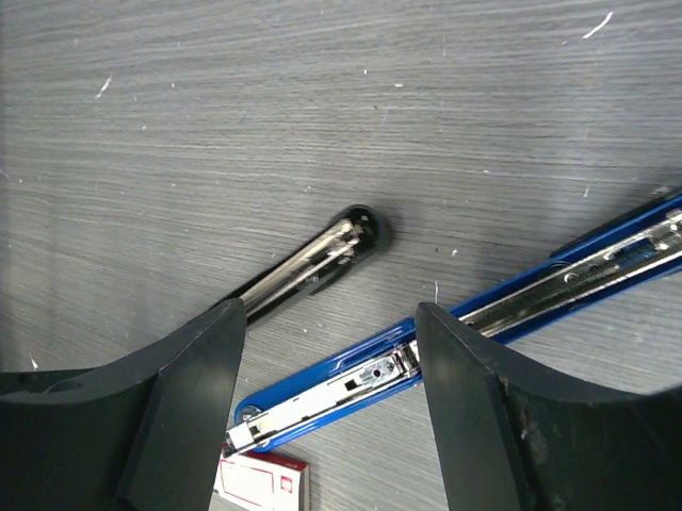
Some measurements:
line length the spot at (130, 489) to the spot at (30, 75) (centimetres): 46
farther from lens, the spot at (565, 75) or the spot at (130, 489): spot at (565, 75)
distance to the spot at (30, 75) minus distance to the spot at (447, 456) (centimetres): 28
